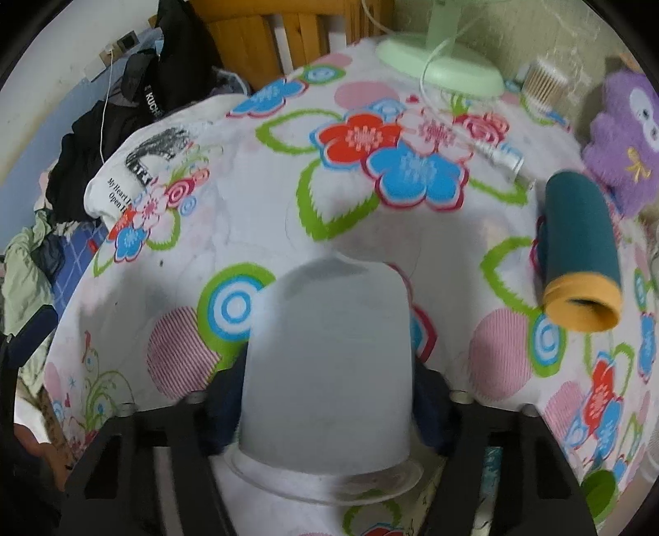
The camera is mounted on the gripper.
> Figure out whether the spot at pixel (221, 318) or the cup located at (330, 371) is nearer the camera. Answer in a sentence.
That would be the cup located at (330, 371).
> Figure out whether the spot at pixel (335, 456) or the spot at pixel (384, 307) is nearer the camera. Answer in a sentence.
That would be the spot at pixel (335, 456).
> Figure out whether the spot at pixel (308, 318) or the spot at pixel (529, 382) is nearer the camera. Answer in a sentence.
That would be the spot at pixel (308, 318).
